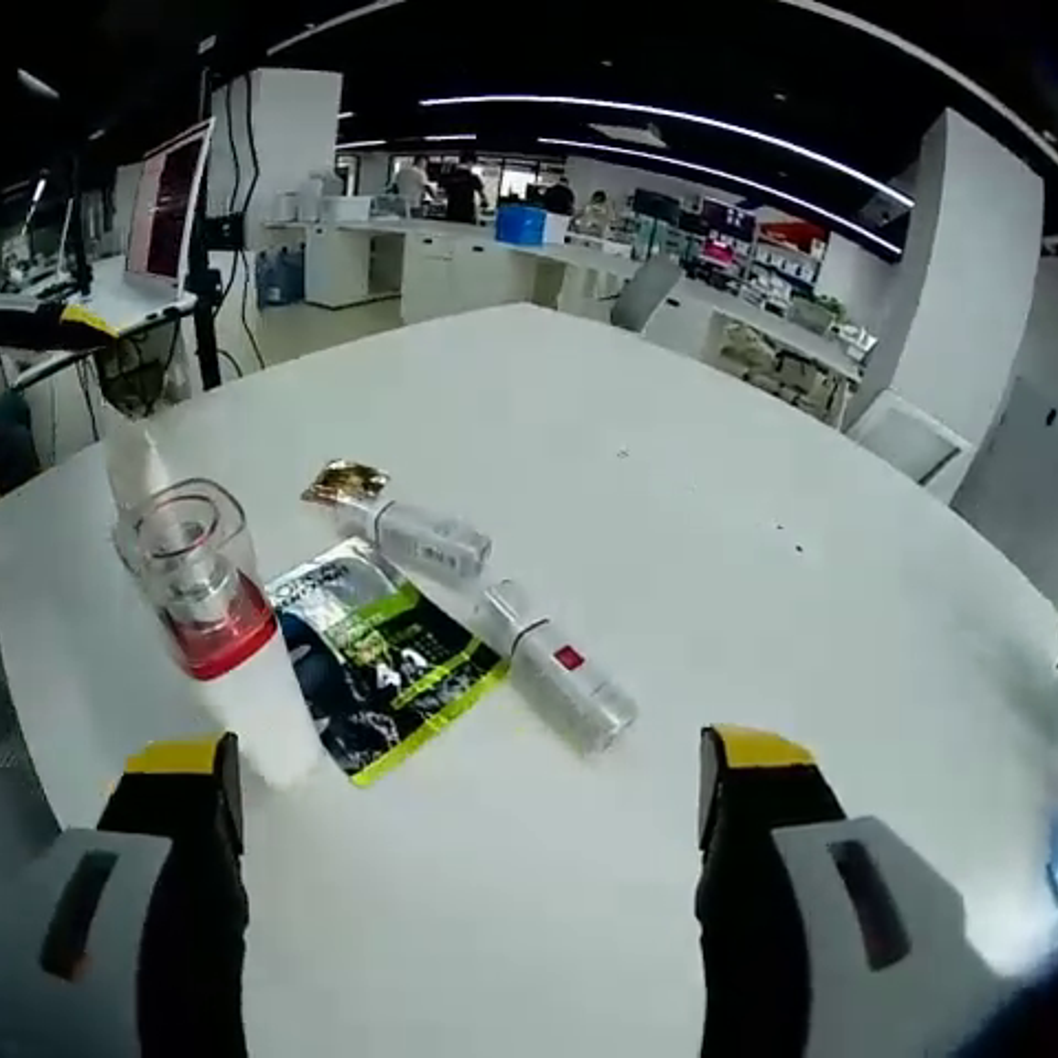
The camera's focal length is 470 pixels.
(1) Judging by the image, how wide do you think the small white bottle located at column 439, row 545 is? (in inches) Digits only.
Solution: 1.6
(2) Find the distance between the small white bottle located at column 439, row 545 and the camera. (in inches) Digits only.
Solution: 12.7
